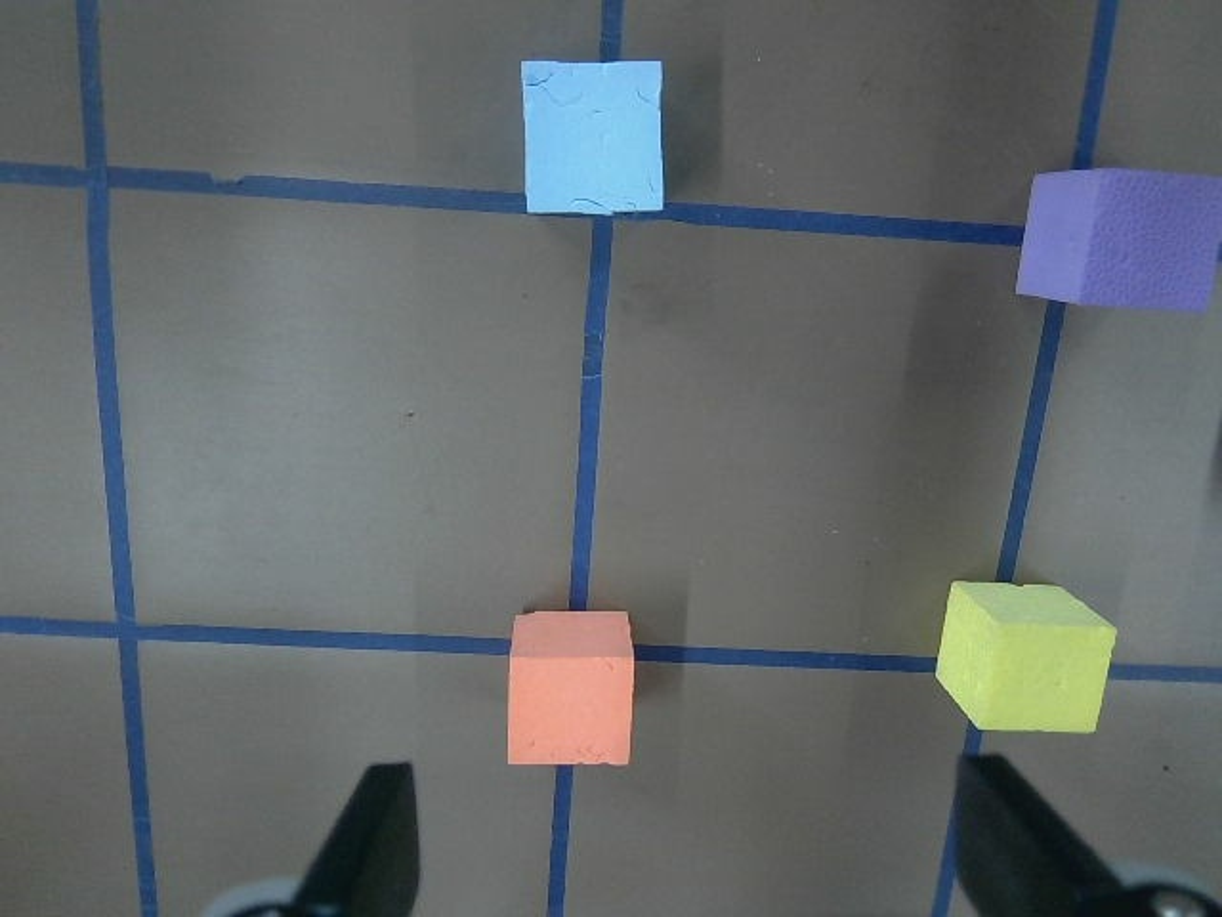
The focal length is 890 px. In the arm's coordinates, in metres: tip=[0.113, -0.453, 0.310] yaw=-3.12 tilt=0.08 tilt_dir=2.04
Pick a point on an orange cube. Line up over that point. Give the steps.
Orange cube: pixel (569, 658)
Going straight down, the gripper lands at: (616, 457)
Error right in the picture ~ -0.027 m
Error up in the picture ~ -0.087 m
Picture right, in the arm's axes = (cos(yaw), sin(yaw)) = (cos(-3.12), sin(-3.12)) = (-1.000, -0.022)
Picture up, in the arm's axes = (-sin(yaw), cos(yaw)) = (0.022, -1.000)
Move = error right * picture right + error up * picture up = -0.027 * (-1.000, -0.022) + (-0.087) * (0.022, -1.000) = (0.025, 0.088) m
New position = tip + move = (0.113, -0.453) + (0.025, 0.088) = (0.138, -0.365) m
Distance to move = sqrt(0.025**2 + 0.088**2) = 0.091 m
Lined up before the move (within 0.02 m)? 0.091 >= 0.02, so no
